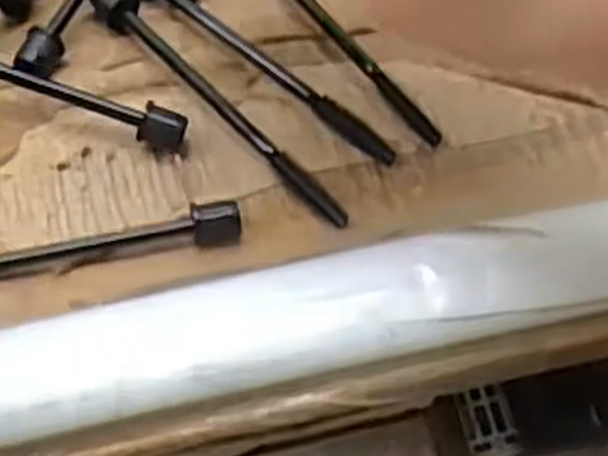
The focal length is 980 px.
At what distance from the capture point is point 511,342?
0.233 meters

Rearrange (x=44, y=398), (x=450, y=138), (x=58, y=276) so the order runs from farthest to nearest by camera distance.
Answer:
(x=450, y=138), (x=58, y=276), (x=44, y=398)

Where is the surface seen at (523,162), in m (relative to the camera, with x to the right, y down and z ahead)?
(0.057, -0.017, 0.263)

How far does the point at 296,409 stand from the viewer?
0.219m

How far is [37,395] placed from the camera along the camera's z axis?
0.200 m

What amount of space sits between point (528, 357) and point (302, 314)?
5.8 cm

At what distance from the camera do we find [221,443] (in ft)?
0.719

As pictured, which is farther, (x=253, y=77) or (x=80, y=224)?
(x=253, y=77)

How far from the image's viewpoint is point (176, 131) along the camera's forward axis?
0.826 feet

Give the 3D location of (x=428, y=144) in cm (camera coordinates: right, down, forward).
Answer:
(3.3, -2.2, 26.4)

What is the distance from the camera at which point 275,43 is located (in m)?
0.280

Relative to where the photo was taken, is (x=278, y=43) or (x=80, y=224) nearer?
(x=80, y=224)

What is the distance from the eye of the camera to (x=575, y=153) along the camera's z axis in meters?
0.266

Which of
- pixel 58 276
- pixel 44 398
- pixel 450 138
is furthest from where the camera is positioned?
pixel 450 138

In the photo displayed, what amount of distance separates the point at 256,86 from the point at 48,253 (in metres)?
0.075

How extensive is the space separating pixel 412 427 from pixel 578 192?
0.094 m

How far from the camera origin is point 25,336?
0.206 meters

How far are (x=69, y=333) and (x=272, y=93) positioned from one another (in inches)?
3.70

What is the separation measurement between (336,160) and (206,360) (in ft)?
0.242

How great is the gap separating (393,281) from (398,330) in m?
0.011

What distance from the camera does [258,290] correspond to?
21.9 centimetres

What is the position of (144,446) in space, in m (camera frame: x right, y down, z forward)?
(-0.035, 0.047, 0.209)

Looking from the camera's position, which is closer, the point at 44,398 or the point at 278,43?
the point at 44,398
